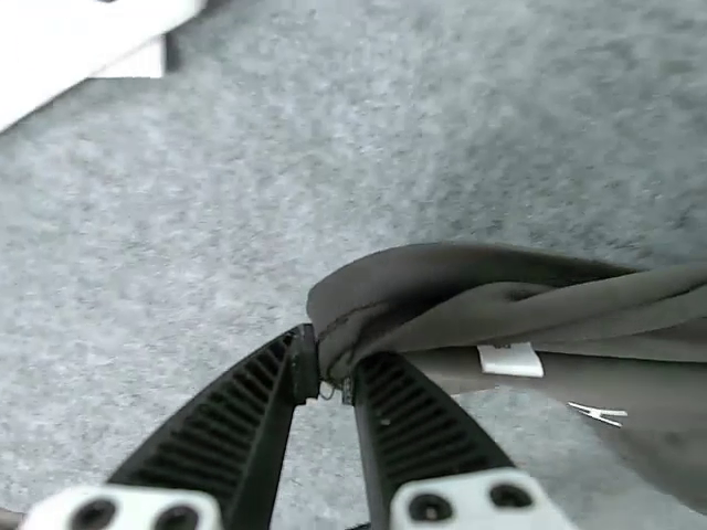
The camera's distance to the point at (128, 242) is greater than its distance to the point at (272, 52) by 2.7 centimeters.
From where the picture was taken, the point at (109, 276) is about 19.7 centimeters away.
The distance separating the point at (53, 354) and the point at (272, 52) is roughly 15.3 centimeters.
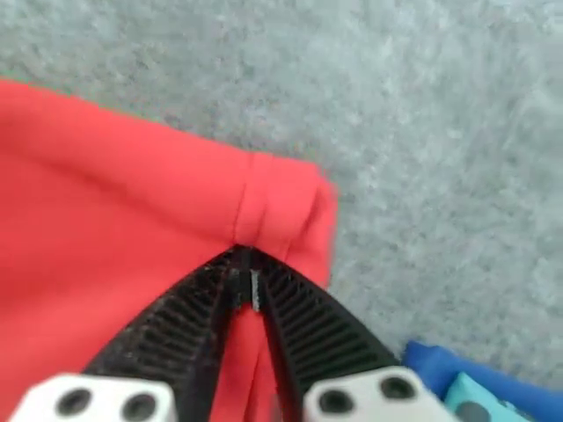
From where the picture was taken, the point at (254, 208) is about 12.4 centimeters away.
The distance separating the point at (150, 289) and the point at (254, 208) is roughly 4.3 centimeters.
